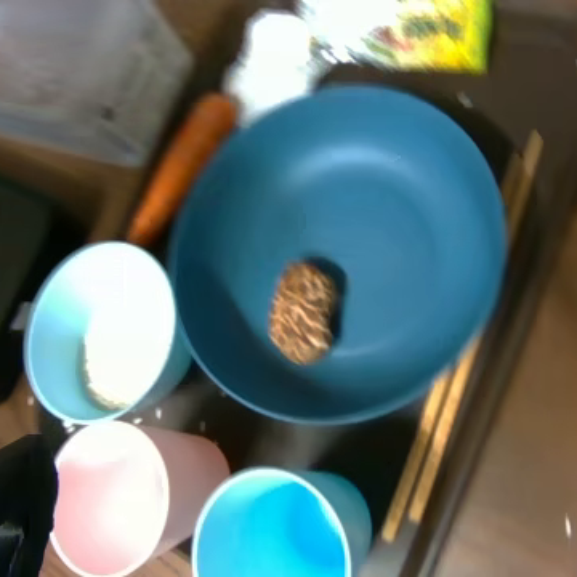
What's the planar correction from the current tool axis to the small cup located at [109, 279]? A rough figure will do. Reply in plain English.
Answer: The alignment correction needed for the small cup located at [109, 279] in the gripper's frame is 15 cm left and 8 cm down.
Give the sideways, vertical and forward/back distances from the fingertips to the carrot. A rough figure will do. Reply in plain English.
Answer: It's 9 cm left, 2 cm up and 32 cm forward.
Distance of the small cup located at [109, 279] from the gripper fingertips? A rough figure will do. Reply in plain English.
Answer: My estimate: 31 cm.
